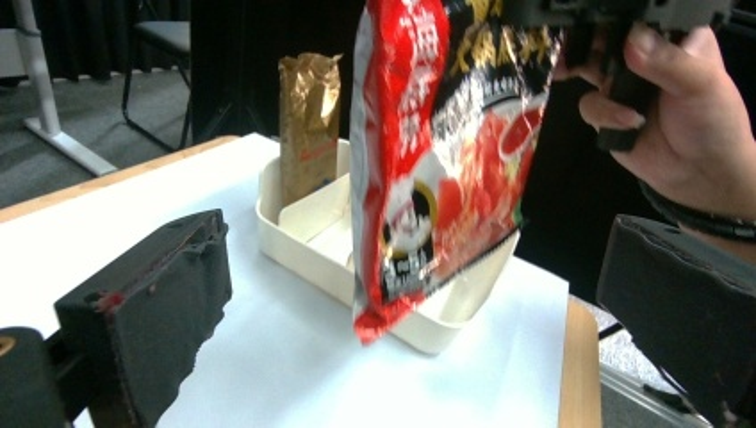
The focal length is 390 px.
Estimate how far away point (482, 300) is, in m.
0.33
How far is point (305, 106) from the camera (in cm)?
35.3
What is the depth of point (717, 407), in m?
0.06
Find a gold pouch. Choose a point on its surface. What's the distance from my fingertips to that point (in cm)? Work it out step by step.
Where the fingertips would meet: at (413, 236), depth: about 11.2 cm
Gold pouch: at (307, 115), depth: about 35.5 cm
Forward = object depth - fingertip depth = 35.5 - 11.2 = 24.3 cm
Right of the fingertips: about -7.4 cm
Down from the fingertips: about -9.7 cm
Straight-line distance = sqrt(forward^2 + right^2 + down^2) = sqrt(24.3^2 + (-7.4)^2 + (-9.7)^2) = 27.2 cm
